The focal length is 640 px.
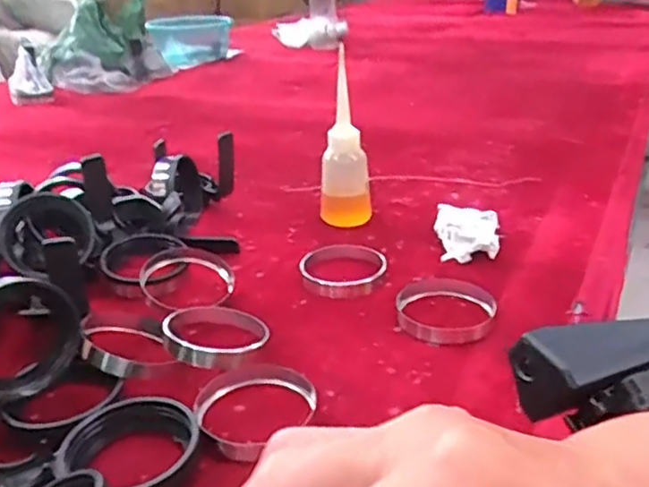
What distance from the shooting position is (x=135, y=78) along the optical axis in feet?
4.73

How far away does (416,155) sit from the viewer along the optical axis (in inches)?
34.45

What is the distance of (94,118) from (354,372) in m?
0.92

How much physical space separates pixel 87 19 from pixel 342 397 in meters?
1.29

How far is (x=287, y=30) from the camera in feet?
7.55

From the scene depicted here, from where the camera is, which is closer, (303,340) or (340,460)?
(340,460)

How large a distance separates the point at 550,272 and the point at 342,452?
1.366 feet

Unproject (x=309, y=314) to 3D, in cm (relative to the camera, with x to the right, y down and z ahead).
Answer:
(-1.2, 5.5, 50.1)

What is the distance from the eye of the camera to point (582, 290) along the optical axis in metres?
0.51

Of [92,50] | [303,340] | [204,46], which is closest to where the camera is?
[303,340]

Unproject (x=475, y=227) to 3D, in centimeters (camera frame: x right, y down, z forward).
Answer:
(13.6, -1.4, 57.7)

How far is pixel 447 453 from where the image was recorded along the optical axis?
0.15 metres

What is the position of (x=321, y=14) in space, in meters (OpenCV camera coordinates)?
(-0.010, -0.842, 2.366)

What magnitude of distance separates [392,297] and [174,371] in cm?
18.4

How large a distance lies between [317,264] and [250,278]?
5.9 cm

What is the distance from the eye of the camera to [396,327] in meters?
0.47

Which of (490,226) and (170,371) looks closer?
(170,371)

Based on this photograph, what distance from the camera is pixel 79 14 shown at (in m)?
1.44

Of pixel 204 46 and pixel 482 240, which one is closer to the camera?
pixel 482 240

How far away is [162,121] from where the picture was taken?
110.5cm

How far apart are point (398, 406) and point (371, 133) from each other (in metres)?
0.60

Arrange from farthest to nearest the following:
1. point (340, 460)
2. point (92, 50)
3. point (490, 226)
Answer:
1. point (92, 50)
2. point (490, 226)
3. point (340, 460)

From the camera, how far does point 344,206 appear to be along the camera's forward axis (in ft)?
2.17
